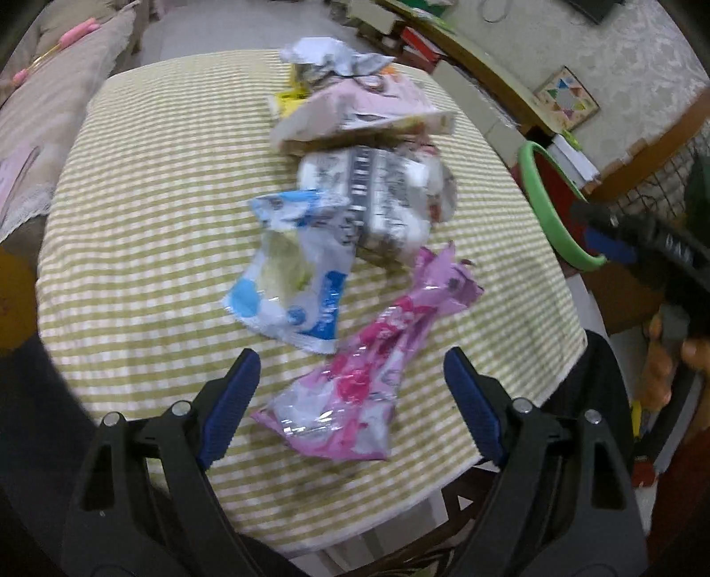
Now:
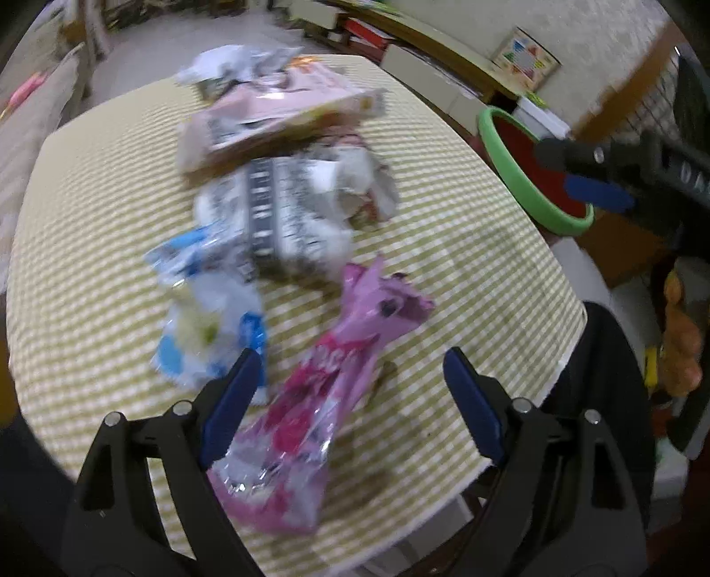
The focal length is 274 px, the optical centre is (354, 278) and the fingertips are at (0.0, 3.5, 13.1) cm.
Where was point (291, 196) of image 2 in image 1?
[384, 184]
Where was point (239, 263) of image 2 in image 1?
[343, 226]
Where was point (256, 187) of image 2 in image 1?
[357, 169]
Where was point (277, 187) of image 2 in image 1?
[374, 173]
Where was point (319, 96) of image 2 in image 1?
[408, 105]
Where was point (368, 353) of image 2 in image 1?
[425, 322]
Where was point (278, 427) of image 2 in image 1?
[341, 376]
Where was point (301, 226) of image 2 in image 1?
[390, 209]
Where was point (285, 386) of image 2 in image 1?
[355, 338]
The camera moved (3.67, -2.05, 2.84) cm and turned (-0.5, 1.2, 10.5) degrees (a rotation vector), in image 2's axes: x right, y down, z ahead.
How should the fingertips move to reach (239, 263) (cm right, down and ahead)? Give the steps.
In image 1: (343, 226)
Lens distortion: too large to triangulate
Depth ~ 11.8 cm
Right of the camera ~ -5.3 cm
Down from the camera ~ -0.7 cm
Offset = (right, down, depth) - fingertips = (-5.3, -0.7, 11.8) - (0.0, 3.5, 13.1) = (-5.3, -4.2, -1.3) cm
Between the fingers? no
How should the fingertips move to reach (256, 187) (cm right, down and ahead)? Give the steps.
In image 1: (357, 169)
Lens distortion: too large to triangulate
Depth ~ 12.6 cm
Right of the camera ~ -4.9 cm
Down from the camera ~ -4.6 cm
Offset = (right, down, depth) - fingertips = (-4.9, -4.6, 12.6) - (0.0, 3.5, 13.1) = (-4.9, -8.1, -0.5) cm
Between the fingers? no
